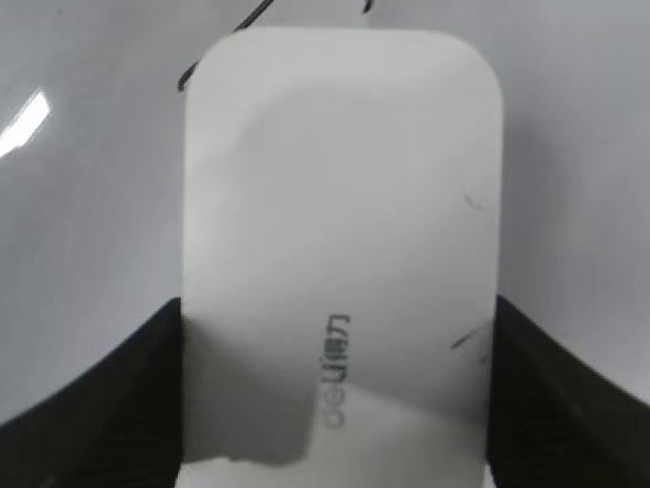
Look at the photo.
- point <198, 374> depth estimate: 11 centimeters.
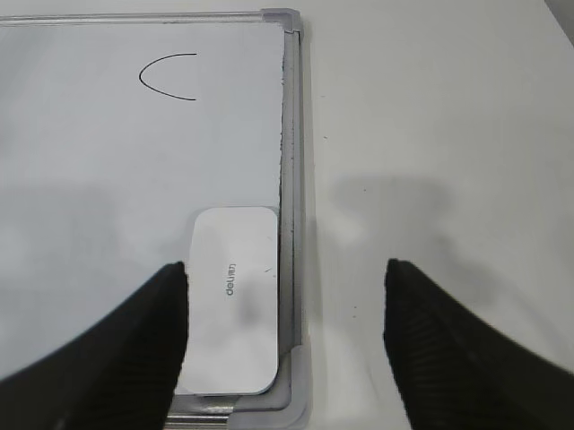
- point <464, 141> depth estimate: 42 centimeters.
